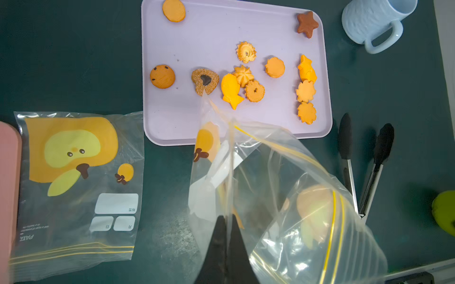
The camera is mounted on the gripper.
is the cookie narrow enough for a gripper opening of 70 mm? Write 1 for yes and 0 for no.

1

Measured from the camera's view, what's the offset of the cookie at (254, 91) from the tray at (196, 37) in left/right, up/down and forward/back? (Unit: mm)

114 to the right, 95 down and 11 forward

